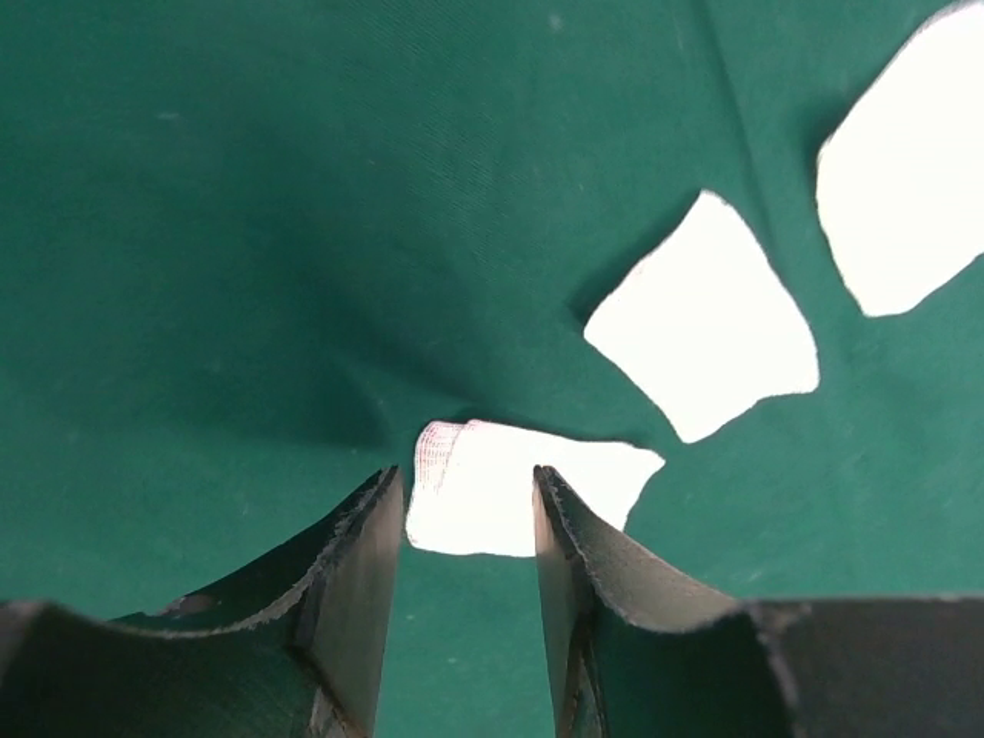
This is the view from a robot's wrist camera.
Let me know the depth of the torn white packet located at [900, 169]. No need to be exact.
0.15 m

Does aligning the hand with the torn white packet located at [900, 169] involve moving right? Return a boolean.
true

